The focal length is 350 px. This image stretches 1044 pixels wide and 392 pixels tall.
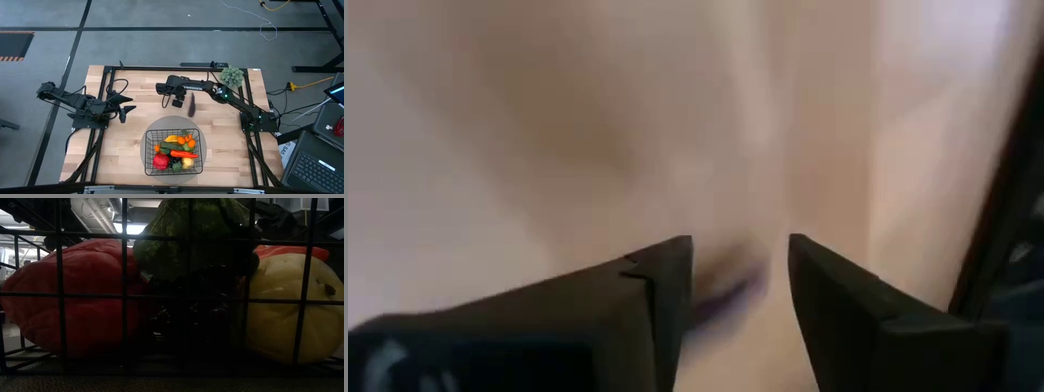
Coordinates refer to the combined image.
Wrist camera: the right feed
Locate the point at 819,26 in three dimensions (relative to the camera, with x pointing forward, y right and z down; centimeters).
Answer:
(10.6, 3.8, -5.2)

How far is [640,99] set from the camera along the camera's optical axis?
9.9 centimetres

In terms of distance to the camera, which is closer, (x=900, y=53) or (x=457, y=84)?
(x=457, y=84)

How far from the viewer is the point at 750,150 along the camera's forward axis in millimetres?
122

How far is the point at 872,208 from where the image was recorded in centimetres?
16.5

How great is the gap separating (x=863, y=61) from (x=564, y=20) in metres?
0.095

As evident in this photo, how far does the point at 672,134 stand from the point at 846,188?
0.085 meters

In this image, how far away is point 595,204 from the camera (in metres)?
0.111

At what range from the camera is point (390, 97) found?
78mm

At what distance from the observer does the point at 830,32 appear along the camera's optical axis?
0.109m

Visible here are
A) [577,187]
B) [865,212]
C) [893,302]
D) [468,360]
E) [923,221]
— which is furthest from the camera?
[923,221]

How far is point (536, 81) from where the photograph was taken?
0.286 ft

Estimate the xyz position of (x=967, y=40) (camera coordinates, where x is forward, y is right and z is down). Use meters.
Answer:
(0.131, 0.103, -0.059)

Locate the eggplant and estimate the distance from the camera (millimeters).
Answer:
(729,292), 160 millimeters

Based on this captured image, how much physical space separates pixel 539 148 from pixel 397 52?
3.5 centimetres

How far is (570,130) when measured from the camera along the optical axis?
97 millimetres

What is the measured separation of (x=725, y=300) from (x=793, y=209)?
5.2cm

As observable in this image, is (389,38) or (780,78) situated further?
(780,78)
